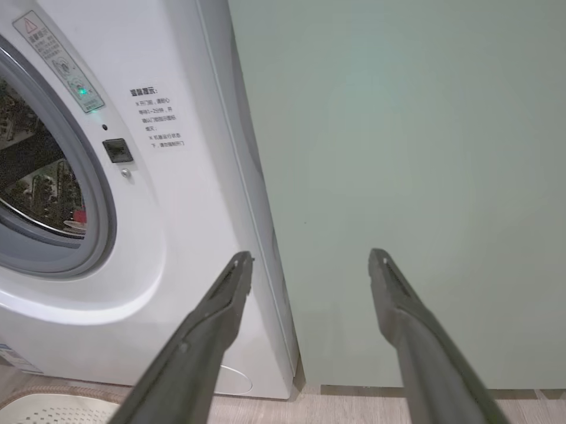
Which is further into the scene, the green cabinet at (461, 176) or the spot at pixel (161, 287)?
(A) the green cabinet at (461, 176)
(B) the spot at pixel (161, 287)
B

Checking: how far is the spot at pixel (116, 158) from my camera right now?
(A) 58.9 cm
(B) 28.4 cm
B

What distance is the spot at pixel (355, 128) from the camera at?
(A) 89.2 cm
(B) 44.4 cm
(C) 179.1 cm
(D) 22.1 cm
D

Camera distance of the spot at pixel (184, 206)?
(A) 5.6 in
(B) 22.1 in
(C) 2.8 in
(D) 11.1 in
D

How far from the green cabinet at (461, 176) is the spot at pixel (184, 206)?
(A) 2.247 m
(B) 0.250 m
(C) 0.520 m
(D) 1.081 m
B

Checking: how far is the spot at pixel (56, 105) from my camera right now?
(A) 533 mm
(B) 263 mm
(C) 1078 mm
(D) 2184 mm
B

